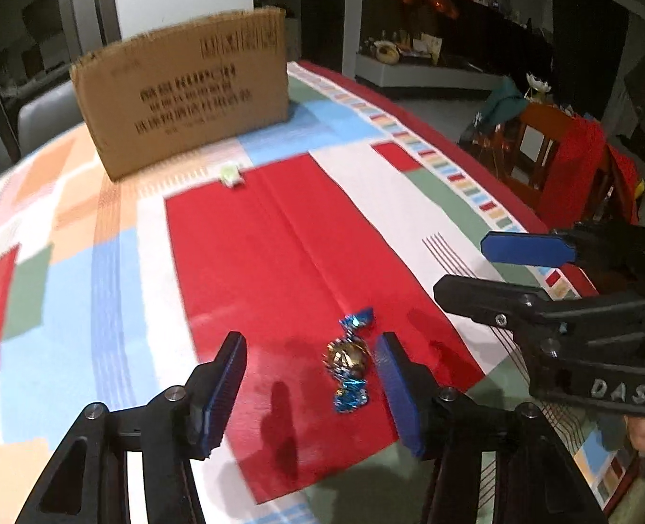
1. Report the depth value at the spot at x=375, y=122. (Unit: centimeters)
~35.4 centimeters
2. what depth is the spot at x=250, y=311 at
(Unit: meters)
~0.185 meters
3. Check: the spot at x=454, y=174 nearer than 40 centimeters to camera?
yes
